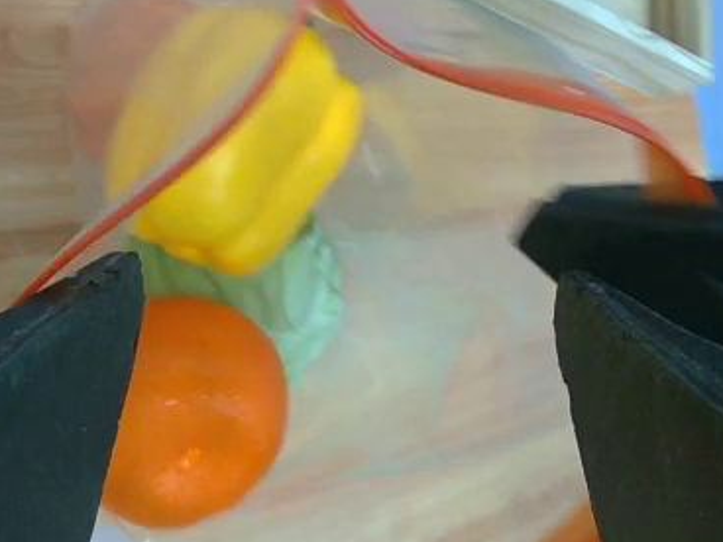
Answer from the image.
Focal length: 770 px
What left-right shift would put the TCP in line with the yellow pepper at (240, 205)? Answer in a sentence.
The horizontal offset in the image from the tool tip to the yellow pepper at (240, 205) is 1.3 in to the left.

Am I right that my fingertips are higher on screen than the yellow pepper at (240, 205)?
No.

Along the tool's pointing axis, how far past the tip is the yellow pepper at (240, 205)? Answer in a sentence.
To be level with the yellow pepper at (240, 205), the gripper must still advance 2.4 in.

